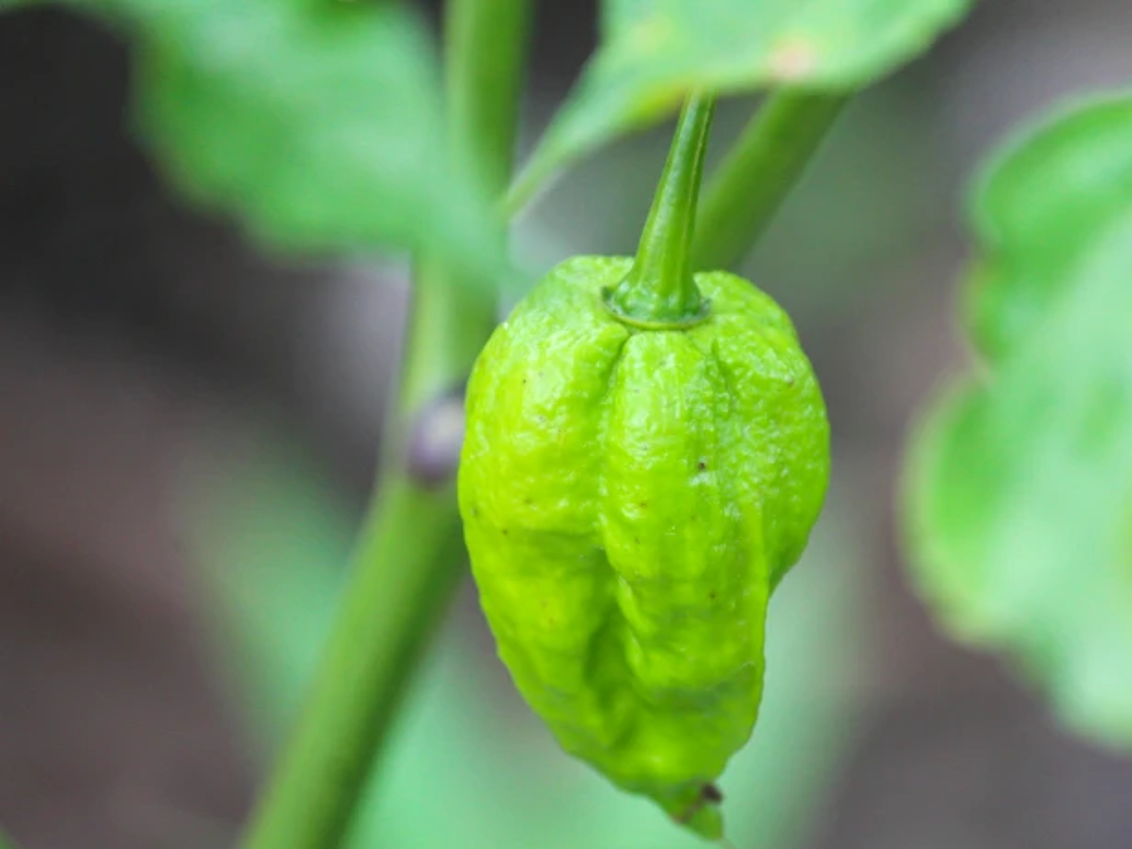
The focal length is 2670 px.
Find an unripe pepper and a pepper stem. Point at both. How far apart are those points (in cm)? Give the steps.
Unripe pepper: pixel (642, 500), depth ≈ 21.4 cm
Pepper stem: pixel (671, 232), depth ≈ 21.7 cm
Difference across the image ≈ 2.2 cm
Depth difference = 21.7 − 21.4 = 0.3 cm
Straight-line distance = √(difference across the image² + depth difference²) = √(2.2² + 0.3²) = 2.2 cm
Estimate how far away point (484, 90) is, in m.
0.289
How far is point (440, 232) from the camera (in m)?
0.273
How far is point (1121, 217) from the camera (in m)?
0.312
